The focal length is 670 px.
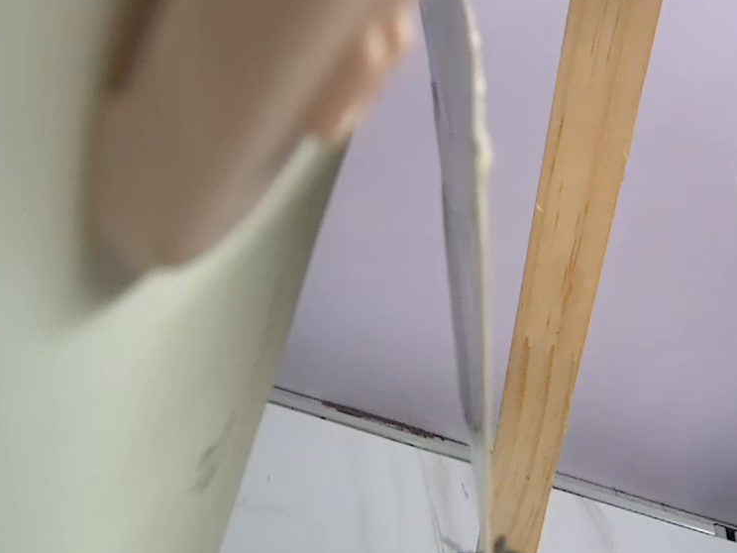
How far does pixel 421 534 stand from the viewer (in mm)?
544

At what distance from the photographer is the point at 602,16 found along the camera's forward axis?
7.07 inches

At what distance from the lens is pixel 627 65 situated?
184mm

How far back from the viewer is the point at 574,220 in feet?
0.708

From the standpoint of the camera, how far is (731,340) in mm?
540

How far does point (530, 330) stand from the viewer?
24.7cm

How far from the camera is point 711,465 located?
23.74 inches

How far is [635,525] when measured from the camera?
559 millimetres

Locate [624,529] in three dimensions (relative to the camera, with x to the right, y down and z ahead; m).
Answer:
(0.220, 0.201, 0.556)

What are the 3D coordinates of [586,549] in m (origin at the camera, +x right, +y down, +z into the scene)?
(0.180, 0.206, 0.538)

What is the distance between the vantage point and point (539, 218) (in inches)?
8.87
